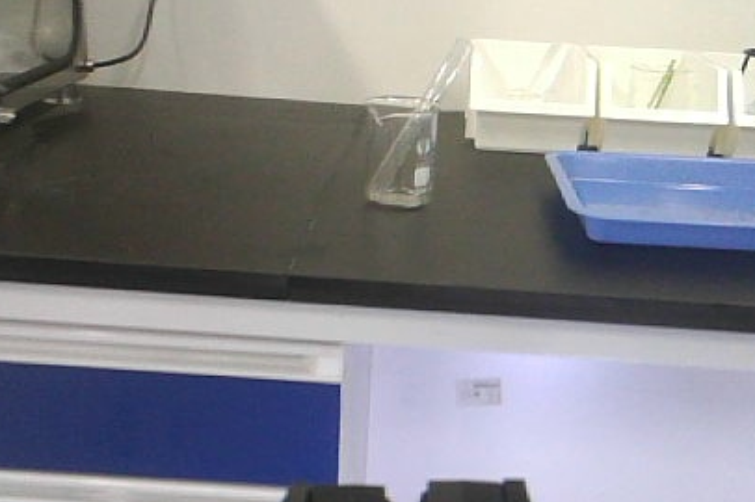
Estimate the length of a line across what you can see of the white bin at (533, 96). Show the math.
Physical size ≈ 15.1 cm
Endpoints: (470, 93), (594, 100)
Apparent size = √((594 - 470)² + (100 - 93)²) = 124 px
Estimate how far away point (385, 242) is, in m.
0.809
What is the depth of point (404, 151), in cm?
87.9
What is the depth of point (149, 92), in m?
1.385
